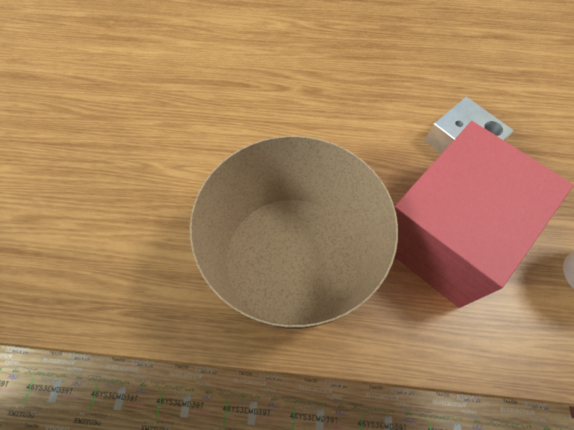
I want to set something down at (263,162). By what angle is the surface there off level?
approx. 82 deg
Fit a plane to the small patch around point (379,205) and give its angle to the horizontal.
approx. 83 deg
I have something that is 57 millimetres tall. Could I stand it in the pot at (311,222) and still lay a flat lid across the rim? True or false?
true
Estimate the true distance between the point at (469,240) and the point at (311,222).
approx. 178 millimetres
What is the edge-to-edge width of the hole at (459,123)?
approx. 10 millimetres
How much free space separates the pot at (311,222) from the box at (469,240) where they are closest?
approx. 11 millimetres
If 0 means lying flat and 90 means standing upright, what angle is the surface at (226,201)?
approx. 81 deg
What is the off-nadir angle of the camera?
approx. 25 deg
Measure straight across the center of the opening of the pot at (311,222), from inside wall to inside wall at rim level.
approx. 186 millimetres
